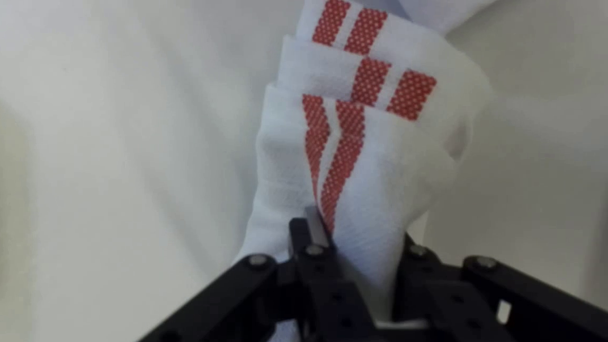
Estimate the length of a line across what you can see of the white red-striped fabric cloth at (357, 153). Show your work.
Real span ≈ 7.8 cm
Edges: (263, 111), (441, 191)
Span in the image = sqrt((441 - 263)^2 + (191 - 111)^2) = 195 px
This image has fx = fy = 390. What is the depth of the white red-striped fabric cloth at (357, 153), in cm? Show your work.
Depth = focal length * real span / span in the image = 390 * 7.8 / 195 = 15.6 cm
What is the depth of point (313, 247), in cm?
13.0
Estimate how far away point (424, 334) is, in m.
0.10
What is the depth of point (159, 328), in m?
0.09
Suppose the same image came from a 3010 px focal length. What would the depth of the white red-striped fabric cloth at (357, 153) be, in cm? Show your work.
Depth = focal length * real span / span in the image = 3010 * 7.8 / 195 = 120.4 cm
